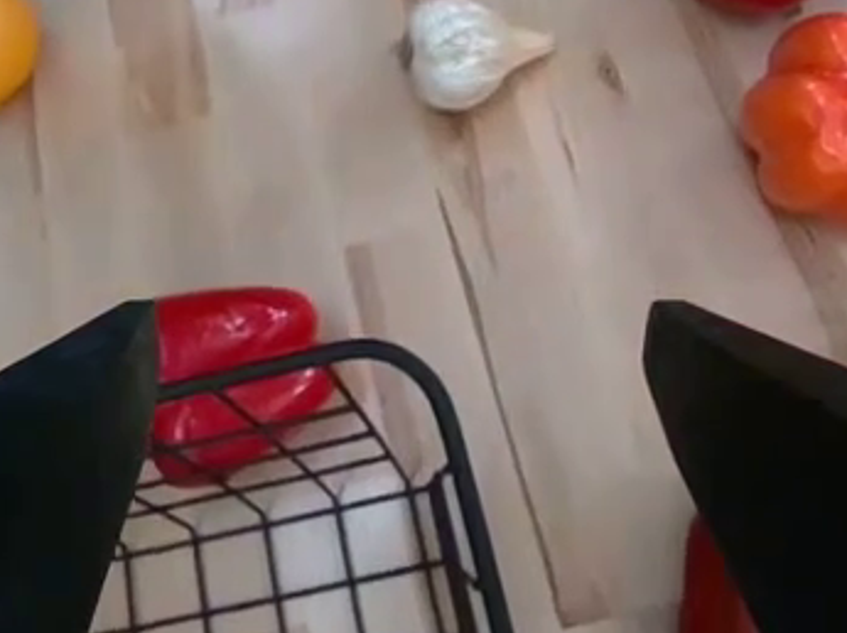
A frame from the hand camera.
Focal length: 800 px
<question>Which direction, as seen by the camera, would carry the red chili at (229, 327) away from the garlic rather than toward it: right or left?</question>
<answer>left</answer>
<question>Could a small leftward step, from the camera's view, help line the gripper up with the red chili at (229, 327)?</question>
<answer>yes</answer>
